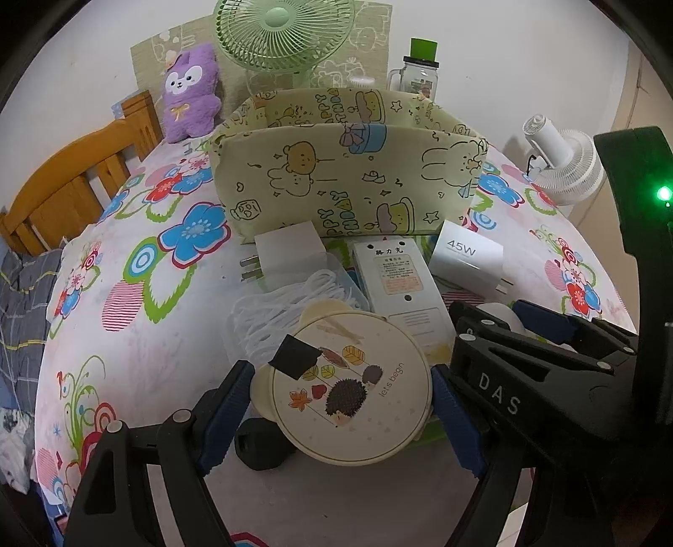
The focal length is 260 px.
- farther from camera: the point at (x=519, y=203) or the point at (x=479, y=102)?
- That's the point at (x=479, y=102).
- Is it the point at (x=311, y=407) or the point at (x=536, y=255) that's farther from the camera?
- My answer is the point at (x=536, y=255).
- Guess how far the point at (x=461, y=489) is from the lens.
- Depth: 4.2 inches.
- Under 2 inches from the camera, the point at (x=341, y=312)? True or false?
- False.
